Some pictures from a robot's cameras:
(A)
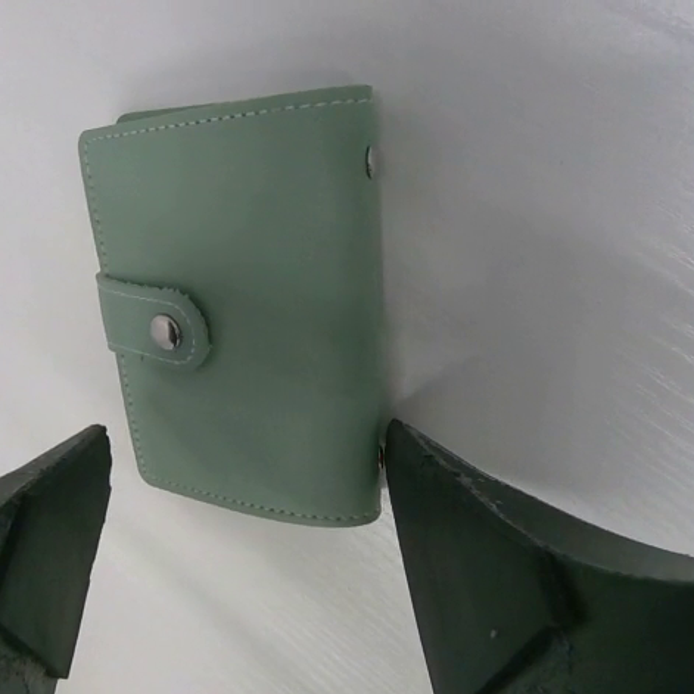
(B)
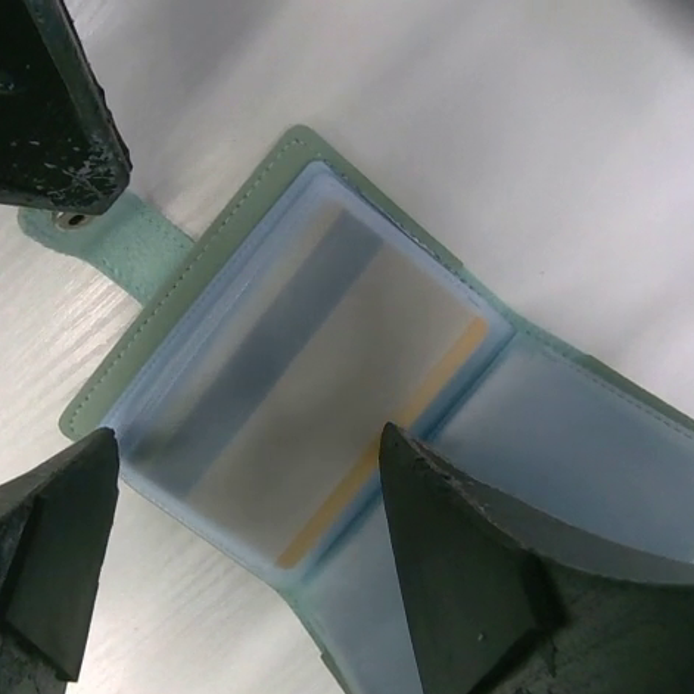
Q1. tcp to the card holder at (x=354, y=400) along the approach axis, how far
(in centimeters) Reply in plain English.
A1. The fingertips would come level with the card holder at (x=354, y=400) after a forward move of 0.7 cm.

